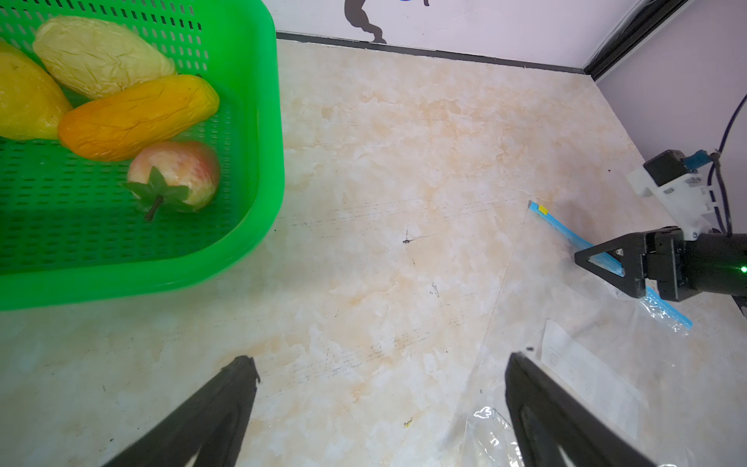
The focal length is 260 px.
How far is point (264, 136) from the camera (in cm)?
18.8
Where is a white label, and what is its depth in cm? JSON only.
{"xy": [605, 391], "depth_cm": 30.2}
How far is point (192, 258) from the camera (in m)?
0.148
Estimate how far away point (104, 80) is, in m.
0.214
